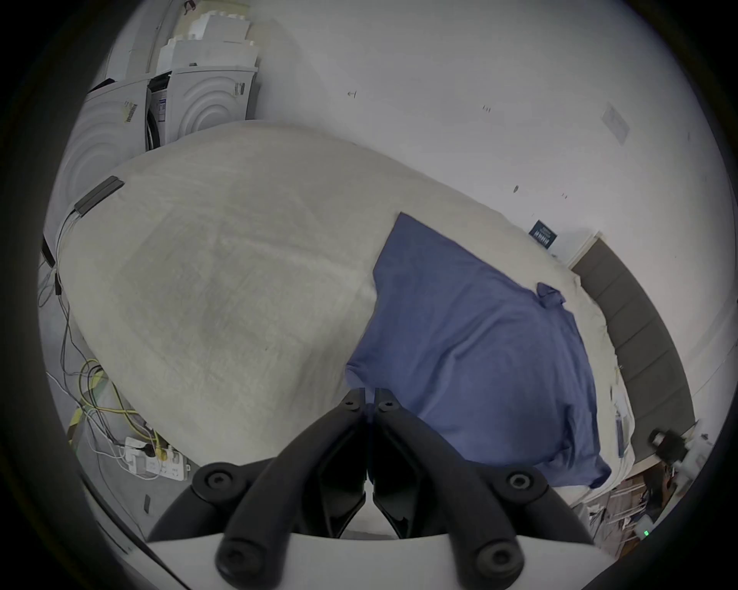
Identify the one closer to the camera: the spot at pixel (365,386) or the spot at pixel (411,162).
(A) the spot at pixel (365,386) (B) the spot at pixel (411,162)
(A)
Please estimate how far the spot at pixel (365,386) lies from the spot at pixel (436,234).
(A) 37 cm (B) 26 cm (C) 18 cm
(A)
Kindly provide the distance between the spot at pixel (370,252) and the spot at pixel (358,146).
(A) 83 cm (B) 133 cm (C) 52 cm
(A)
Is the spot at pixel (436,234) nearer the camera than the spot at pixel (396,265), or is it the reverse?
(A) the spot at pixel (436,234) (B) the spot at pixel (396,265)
(B)
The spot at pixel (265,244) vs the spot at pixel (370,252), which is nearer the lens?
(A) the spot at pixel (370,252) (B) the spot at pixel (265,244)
(B)
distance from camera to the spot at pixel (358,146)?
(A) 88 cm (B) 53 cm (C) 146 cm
(A)
